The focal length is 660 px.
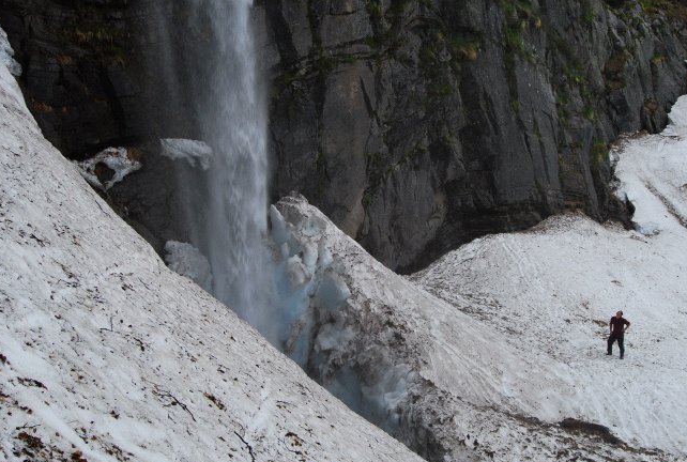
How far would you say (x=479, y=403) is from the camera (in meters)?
13.3

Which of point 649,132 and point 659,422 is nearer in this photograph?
point 659,422

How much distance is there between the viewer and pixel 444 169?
22912mm

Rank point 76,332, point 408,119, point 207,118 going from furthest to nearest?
point 408,119 > point 207,118 > point 76,332

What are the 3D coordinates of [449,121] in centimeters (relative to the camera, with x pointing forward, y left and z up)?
(2275, -370, 381)

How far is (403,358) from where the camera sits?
1312 cm

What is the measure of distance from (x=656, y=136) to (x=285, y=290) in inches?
1059

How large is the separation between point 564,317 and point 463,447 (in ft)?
29.7

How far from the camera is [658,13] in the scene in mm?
39170

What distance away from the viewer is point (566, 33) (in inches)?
1151

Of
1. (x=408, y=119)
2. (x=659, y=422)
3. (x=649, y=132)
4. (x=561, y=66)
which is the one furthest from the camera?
(x=649, y=132)

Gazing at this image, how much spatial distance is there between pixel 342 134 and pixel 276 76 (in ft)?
8.56

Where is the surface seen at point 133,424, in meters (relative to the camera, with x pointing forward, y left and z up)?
(6.29, 1.99, -1.83)

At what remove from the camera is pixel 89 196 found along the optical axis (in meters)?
11.0

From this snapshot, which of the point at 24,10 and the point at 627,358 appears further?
the point at 627,358

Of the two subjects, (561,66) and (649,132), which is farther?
(649,132)

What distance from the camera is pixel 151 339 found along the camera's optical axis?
7.94 meters

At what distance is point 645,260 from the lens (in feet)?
77.9

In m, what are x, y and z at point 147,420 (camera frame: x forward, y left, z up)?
(6.46, 1.91, -1.85)

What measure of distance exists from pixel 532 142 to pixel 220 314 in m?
17.5

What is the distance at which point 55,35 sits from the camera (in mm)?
14477

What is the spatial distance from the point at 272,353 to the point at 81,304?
11.3 ft

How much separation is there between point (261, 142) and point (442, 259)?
303 inches
